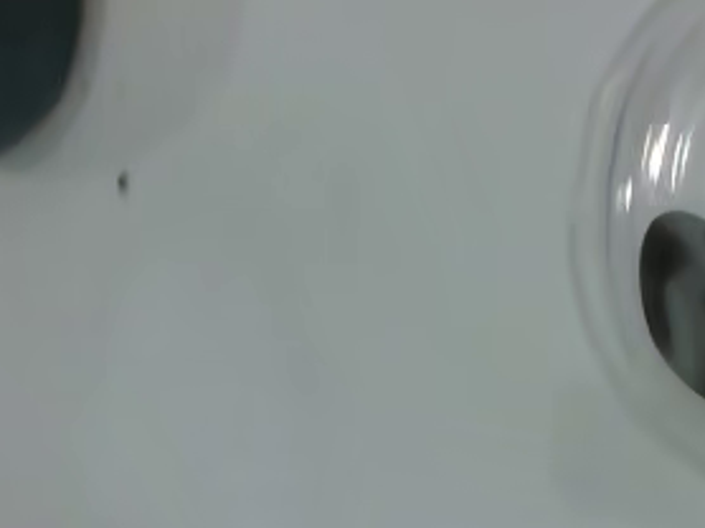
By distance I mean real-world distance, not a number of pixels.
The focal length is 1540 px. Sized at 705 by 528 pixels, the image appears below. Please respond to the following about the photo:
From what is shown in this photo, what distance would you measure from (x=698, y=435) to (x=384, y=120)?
0.088m

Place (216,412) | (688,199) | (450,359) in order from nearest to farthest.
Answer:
(688,199) → (450,359) → (216,412)

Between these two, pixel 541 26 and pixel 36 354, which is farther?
pixel 36 354

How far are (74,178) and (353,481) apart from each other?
111 millimetres

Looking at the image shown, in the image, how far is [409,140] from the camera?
0.290m

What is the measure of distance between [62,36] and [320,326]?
0.330 ft

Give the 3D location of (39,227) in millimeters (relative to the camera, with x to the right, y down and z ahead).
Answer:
(-77, -9, 382)

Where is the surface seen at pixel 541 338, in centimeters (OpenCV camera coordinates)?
(3.3, 1.3, 27.0)

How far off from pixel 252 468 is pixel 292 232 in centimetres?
5.3

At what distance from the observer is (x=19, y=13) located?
13.75 inches

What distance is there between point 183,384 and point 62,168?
0.215 ft

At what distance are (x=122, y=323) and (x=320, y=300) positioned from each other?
0.069 m

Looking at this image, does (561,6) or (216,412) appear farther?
(216,412)

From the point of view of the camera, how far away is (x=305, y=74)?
0.310 metres

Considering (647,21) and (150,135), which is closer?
(647,21)

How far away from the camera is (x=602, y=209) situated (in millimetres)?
259

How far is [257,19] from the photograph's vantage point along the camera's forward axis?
0.319 m

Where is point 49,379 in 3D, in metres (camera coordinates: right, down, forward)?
(-0.076, 0.029, 0.385)

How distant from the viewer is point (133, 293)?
0.356 meters

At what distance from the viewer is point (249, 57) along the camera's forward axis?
32.1 cm

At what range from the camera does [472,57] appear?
278 millimetres

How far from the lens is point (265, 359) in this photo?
0.324m

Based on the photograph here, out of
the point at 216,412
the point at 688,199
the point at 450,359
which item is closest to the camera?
the point at 688,199
